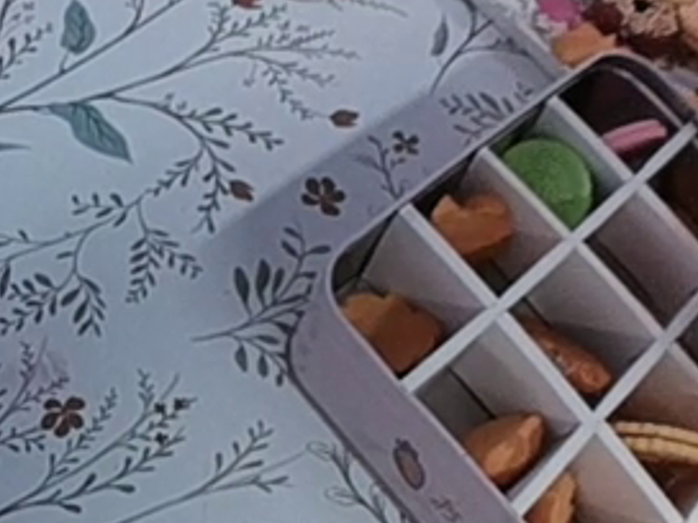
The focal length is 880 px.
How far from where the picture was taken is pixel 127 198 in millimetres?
311

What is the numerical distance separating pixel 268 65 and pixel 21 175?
0.368 ft

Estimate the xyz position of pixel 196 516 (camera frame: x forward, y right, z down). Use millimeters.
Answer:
(265, -47, 81)

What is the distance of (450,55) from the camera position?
0.384 m

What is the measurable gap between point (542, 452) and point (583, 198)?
0.095 meters

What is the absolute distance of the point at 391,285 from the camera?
0.971ft

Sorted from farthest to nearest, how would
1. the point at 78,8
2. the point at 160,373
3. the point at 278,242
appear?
the point at 78,8 > the point at 278,242 > the point at 160,373

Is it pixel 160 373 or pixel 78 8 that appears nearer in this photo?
pixel 160 373

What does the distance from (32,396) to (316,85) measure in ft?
0.563

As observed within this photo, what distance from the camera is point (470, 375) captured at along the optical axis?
0.293m

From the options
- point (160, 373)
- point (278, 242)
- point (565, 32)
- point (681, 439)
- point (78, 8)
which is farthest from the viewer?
point (565, 32)

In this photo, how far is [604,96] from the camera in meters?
0.345

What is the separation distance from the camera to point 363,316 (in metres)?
0.290

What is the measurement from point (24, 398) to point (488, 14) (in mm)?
268

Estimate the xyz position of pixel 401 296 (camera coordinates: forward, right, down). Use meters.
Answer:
(0.294, 0.018, 0.011)

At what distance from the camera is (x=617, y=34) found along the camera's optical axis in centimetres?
40.2

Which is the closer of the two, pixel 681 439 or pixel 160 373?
pixel 681 439

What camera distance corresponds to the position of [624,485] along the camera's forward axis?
257 mm

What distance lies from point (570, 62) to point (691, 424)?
183mm

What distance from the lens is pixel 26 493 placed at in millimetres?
254

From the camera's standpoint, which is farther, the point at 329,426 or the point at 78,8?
the point at 78,8

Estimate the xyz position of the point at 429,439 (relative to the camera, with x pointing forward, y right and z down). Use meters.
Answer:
(0.241, 0.023, 0.049)

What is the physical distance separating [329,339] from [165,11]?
18.0cm
